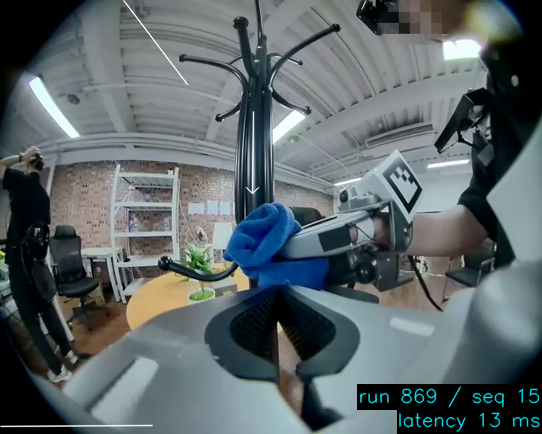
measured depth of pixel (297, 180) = 4.0 m.
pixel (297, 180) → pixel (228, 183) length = 2.2 m.
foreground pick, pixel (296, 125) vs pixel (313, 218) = Pixel (313, 218).
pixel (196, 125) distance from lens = 1.8 m.
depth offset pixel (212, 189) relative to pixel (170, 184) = 0.6 m.
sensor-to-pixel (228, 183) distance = 2.7 m.
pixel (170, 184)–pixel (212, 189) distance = 0.8 m.
